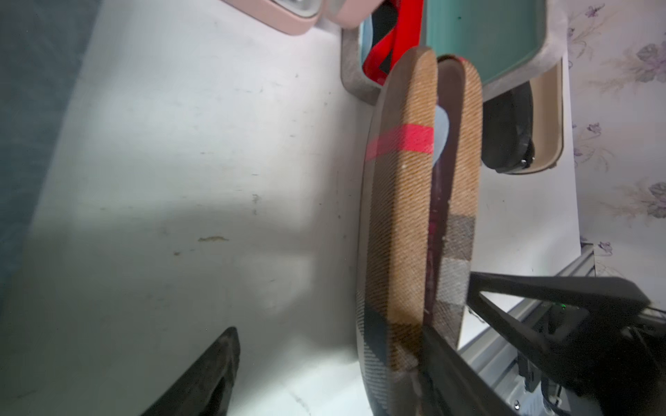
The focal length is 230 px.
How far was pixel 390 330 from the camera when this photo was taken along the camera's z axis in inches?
3.29

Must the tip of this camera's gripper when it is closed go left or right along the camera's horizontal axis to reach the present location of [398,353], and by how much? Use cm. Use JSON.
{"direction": "right", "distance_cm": 2.4}

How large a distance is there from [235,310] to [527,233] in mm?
346

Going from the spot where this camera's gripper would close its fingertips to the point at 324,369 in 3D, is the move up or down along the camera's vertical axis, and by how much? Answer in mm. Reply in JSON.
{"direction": "down", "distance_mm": 32}

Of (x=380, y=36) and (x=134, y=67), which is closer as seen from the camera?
(x=134, y=67)

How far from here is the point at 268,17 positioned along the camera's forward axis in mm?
110

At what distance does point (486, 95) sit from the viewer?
130 mm

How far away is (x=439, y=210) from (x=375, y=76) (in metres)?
0.090

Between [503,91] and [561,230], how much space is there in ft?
1.271

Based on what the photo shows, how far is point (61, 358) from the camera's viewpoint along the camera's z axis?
0.241 feet

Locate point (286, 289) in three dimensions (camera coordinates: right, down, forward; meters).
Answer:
(-0.022, 0.039, 0.115)

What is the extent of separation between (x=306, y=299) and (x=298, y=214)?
1.63 inches

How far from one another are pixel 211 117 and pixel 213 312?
0.252 ft

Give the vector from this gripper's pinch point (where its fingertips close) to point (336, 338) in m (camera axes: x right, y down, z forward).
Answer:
(0.004, 0.019, 0.035)

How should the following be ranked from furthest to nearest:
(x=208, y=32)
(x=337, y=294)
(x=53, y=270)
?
1. (x=337, y=294)
2. (x=208, y=32)
3. (x=53, y=270)

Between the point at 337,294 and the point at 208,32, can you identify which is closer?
the point at 208,32

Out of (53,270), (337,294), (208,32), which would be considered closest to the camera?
(53,270)

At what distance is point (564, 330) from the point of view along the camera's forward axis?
0.133 metres

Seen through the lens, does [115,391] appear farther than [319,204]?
No

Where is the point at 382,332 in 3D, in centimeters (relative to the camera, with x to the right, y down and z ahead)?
(1.9, 4.4, 8.6)

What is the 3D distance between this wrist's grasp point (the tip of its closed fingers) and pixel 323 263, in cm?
3.8

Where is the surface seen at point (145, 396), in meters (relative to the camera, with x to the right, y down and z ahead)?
(-0.067, 0.065, 0.084)

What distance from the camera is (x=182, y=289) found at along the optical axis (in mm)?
92

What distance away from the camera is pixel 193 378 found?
68 millimetres

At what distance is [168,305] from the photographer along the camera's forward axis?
0.089 metres

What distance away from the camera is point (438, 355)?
77mm
